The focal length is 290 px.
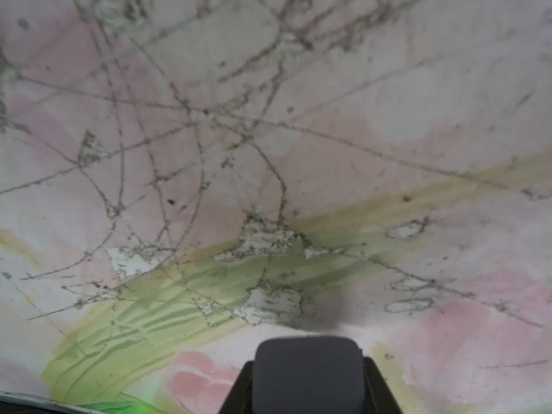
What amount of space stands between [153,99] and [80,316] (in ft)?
0.359

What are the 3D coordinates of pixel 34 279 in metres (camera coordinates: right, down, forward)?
(-0.097, 0.028, 0.131)

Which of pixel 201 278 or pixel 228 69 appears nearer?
pixel 228 69

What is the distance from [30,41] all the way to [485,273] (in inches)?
5.19

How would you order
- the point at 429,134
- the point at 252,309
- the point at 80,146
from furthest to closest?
the point at 252,309, the point at 80,146, the point at 429,134

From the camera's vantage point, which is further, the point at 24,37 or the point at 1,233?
the point at 1,233

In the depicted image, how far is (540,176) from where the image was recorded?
6.3 centimetres

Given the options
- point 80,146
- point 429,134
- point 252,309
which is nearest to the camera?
point 429,134

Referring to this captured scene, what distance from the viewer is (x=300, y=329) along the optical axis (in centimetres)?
11.2

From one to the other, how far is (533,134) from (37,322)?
7.94 inches

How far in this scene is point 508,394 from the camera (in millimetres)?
108

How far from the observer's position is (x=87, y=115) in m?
0.083

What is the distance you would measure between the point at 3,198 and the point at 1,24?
56 mm

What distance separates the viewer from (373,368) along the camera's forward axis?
0.084m

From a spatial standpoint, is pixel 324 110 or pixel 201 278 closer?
pixel 324 110

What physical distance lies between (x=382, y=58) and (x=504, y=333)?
0.095 metres

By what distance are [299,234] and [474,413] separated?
0.381 feet

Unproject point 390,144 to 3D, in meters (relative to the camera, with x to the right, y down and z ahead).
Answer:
(0.028, -0.014, 0.068)

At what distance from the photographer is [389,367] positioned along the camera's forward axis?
114mm

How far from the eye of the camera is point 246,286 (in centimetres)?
10.6

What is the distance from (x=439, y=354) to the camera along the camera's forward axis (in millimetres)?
104

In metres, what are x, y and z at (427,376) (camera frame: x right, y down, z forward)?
(0.062, 0.065, 0.112)

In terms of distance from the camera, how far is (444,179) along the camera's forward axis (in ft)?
0.227
